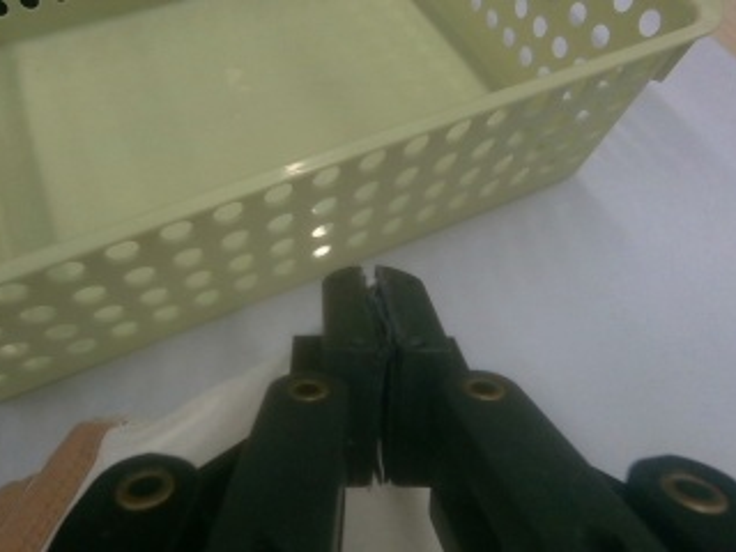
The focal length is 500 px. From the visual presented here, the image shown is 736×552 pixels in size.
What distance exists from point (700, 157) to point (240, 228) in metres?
0.23

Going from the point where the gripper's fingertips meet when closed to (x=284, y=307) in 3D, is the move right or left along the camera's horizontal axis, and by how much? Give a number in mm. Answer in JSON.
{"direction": "left", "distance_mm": 33}

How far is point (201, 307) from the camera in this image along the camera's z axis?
0.587 feet

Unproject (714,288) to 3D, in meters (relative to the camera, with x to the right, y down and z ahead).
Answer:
(0.145, 0.005, 0.223)

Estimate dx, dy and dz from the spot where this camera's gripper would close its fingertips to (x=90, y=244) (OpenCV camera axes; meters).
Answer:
(-0.065, -0.014, 0.002)

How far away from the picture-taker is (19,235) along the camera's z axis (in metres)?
0.20

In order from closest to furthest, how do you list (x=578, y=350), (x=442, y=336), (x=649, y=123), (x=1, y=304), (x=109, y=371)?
(x=442, y=336) → (x=1, y=304) → (x=109, y=371) → (x=578, y=350) → (x=649, y=123)

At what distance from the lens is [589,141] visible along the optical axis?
214 millimetres

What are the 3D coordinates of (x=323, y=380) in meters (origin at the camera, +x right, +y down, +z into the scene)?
(-0.007, 0.016, 0.074)

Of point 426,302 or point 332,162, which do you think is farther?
point 332,162

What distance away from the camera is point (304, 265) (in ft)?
0.62

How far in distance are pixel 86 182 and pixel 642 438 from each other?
25.1 centimetres

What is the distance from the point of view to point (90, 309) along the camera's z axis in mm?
145

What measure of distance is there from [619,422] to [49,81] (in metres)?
0.30

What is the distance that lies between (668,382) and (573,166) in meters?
0.10

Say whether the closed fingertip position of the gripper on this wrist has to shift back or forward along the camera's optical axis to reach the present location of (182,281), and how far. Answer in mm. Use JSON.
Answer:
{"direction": "forward", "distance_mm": 45}

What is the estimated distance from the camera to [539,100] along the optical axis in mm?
166

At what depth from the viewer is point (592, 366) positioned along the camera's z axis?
20.1 cm

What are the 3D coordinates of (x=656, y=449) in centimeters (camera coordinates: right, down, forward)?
(10.3, 6.3, 18.9)

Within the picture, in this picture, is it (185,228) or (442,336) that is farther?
(185,228)

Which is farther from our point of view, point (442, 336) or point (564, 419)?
point (564, 419)

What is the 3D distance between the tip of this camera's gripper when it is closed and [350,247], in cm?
8.4

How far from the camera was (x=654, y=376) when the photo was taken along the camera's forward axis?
0.20 metres

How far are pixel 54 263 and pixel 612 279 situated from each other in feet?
0.68

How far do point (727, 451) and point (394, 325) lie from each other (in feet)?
0.56

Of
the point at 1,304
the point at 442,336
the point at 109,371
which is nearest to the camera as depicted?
the point at 442,336

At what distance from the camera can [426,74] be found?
267 millimetres
